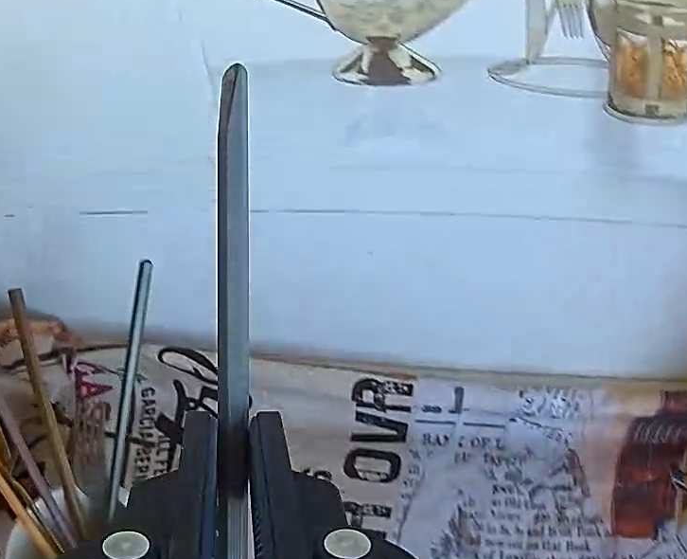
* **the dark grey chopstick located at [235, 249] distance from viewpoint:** 130 millimeters.
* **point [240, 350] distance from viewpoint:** 123 millimeters.
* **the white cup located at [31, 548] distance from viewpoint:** 274 millimeters.
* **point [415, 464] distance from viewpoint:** 404 millimeters.
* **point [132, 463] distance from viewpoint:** 416 millimeters.
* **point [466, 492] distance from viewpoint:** 382 millimeters.
